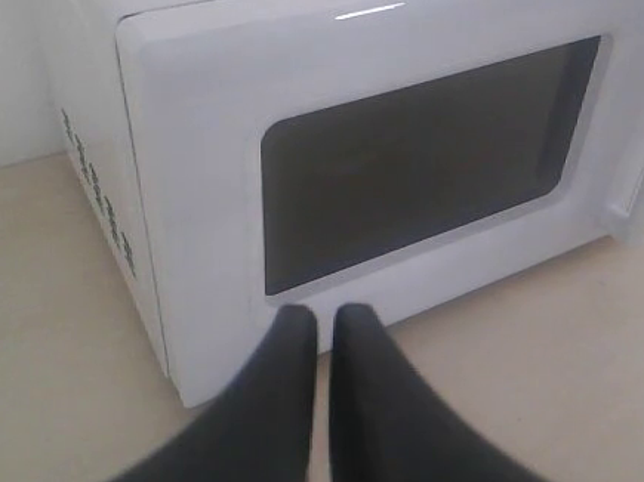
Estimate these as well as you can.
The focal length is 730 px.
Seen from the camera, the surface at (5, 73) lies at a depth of 58 cm.
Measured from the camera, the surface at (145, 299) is 44 cm away.
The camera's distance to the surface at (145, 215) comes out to 36 cm.
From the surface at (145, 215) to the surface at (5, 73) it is 30 cm.
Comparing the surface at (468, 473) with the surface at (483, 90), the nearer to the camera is the surface at (468, 473).
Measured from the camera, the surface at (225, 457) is 7 cm away.
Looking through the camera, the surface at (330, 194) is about 39 cm away.
